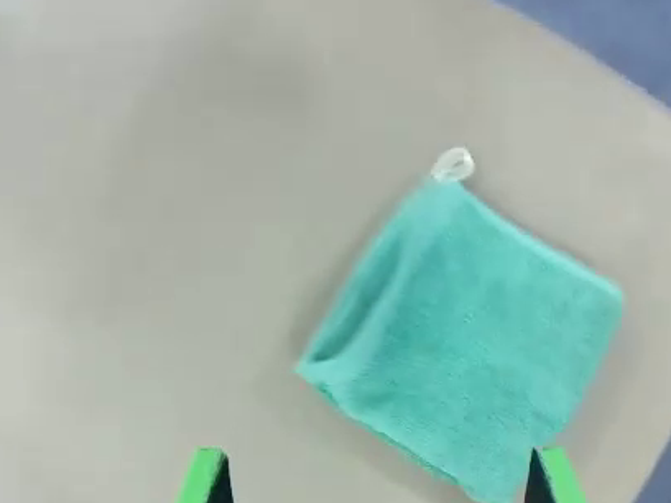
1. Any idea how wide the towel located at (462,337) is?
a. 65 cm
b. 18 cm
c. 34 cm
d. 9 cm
b. 18 cm
